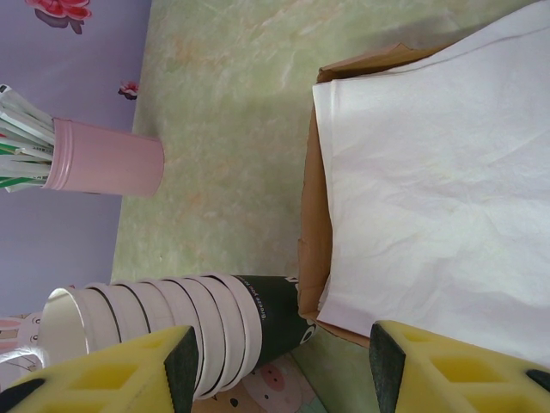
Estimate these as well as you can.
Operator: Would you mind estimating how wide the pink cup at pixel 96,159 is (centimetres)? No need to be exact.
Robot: 10 cm
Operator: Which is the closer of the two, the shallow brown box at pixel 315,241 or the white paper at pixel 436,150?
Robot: the white paper
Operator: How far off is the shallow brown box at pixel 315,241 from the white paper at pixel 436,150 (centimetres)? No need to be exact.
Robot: 11 cm
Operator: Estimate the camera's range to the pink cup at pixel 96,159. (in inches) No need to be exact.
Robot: 19 in
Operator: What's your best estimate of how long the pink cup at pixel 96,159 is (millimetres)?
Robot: 153 mm
